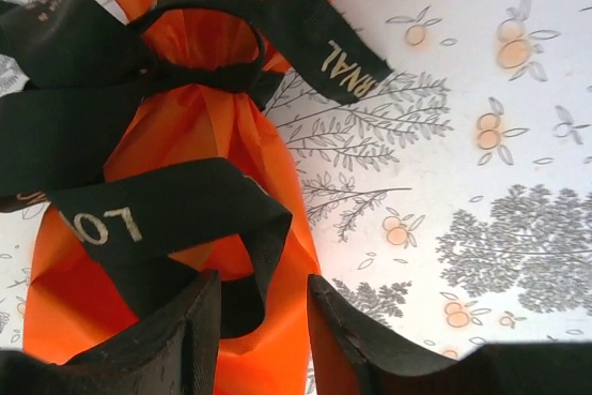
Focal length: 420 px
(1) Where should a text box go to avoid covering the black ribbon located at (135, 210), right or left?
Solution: right
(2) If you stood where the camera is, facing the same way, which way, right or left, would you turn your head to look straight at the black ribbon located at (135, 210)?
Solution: left
